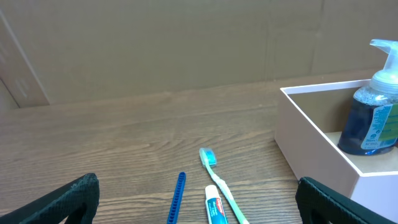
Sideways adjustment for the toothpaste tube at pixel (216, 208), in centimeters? right by 2.1
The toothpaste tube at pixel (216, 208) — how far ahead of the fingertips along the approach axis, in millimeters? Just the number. 96
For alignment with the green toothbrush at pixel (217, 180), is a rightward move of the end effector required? yes
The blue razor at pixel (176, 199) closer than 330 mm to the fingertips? yes
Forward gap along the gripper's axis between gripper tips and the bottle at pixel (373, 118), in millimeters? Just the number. 180
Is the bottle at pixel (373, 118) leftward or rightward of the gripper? right
